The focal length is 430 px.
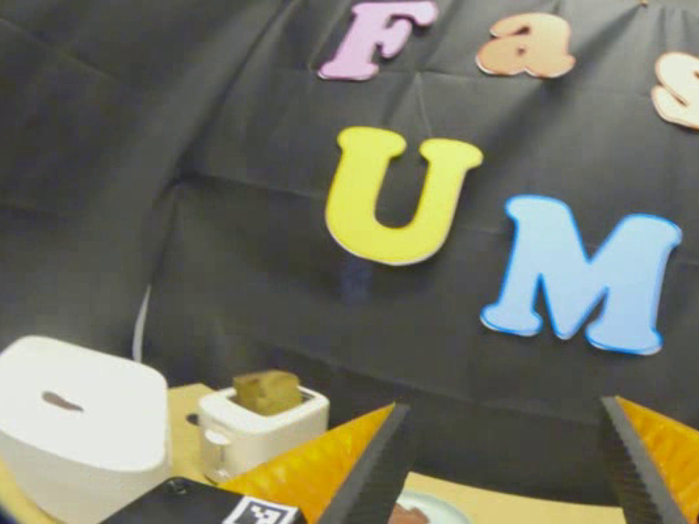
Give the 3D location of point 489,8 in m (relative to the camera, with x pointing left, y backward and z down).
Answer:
(-0.342, -0.953, -0.835)

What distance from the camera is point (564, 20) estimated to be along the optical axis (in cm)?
83.3

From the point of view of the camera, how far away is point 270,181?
1.098 metres

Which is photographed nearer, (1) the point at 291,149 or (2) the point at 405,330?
(2) the point at 405,330

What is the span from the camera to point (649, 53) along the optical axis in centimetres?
70.7

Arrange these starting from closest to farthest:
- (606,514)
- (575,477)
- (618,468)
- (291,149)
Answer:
(618,468)
(606,514)
(575,477)
(291,149)

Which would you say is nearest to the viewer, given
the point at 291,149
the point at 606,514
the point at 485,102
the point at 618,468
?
the point at 618,468

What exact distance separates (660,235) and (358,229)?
658 millimetres

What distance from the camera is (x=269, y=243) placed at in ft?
3.475

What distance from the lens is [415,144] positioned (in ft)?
3.134

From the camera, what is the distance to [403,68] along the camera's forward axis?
1021 mm

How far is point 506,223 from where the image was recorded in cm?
81.5

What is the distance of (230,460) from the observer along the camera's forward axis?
1.865ft

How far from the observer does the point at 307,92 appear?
113.4 cm

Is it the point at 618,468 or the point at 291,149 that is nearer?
the point at 618,468

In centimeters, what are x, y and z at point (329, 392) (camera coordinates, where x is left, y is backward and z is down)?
(6.3, -93.4, 33.8)

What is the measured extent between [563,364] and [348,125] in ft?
2.727

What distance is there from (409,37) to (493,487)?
4.351ft

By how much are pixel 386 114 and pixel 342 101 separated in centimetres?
15.0

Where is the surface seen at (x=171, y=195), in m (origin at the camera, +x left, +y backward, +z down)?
(0.572, -1.215, -0.208)

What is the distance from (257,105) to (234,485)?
1.274 m

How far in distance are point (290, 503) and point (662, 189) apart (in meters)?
0.897

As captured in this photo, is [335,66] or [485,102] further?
[335,66]
